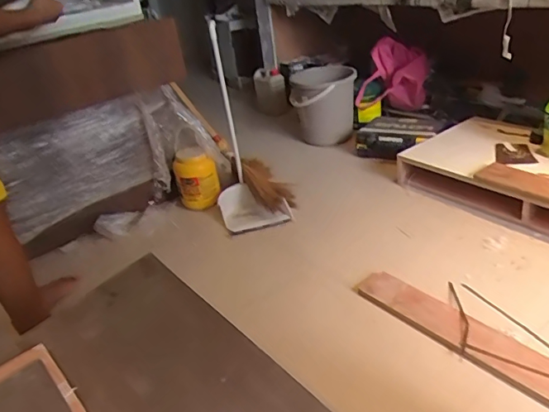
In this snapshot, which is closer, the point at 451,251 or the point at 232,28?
the point at 451,251

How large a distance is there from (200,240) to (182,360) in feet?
3.571

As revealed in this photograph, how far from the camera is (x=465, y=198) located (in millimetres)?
1647

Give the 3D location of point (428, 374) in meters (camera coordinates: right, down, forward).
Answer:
(0.348, 0.379, 1.102)

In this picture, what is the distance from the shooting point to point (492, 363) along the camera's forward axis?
105.8cm

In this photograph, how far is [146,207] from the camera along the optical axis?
1.854 metres

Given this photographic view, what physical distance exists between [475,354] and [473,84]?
1471mm

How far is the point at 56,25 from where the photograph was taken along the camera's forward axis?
114.2 cm

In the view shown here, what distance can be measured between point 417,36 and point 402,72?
0.154 meters

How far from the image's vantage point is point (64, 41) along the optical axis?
3.839 ft

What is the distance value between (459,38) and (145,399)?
6.506ft

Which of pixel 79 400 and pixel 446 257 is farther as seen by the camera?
pixel 446 257

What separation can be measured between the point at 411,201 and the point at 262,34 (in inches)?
50.75

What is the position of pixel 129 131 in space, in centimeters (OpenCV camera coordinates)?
(-50.5, -26.0, 170.2)

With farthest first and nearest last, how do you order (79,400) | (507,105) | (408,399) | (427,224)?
(507,105)
(427,224)
(408,399)
(79,400)

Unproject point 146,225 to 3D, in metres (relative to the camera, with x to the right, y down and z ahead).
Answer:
(-0.445, 0.068, 1.704)

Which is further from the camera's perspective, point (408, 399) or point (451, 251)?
point (451, 251)

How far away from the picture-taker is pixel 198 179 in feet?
5.928

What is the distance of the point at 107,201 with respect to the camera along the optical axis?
5.707 feet

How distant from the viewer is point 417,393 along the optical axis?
1077 millimetres

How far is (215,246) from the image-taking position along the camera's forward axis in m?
1.867

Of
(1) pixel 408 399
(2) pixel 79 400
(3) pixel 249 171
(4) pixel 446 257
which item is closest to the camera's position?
(2) pixel 79 400

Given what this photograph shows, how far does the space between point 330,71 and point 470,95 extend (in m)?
0.643
